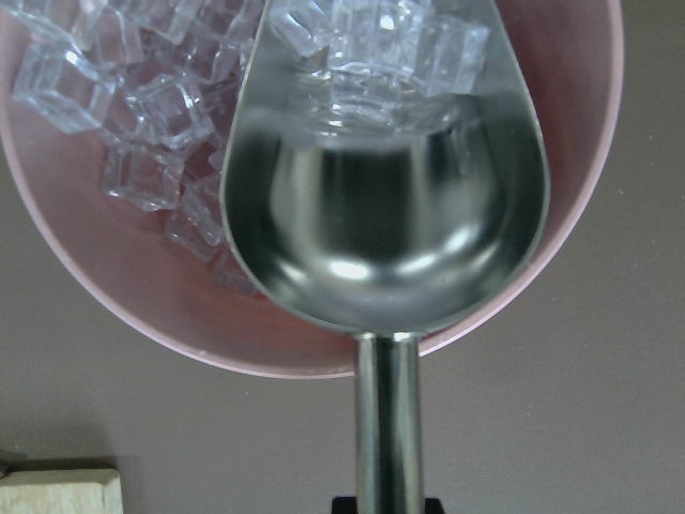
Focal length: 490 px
the spot at 111,332 vs the spot at 551,79 farther ... The spot at 111,332
farther from lens, the spot at 507,180 or the spot at 667,427 ... The spot at 667,427
camera depth of the spot at 553,380 ... 25.1 cm
depth order the spot at 337,411 vs the spot at 339,208 - farther ... The spot at 337,411
the spot at 507,180 ↔ the spot at 667,427 distance ... 18.2 cm
d(the spot at 337,411, the spot at 111,332) ... 12.7 cm
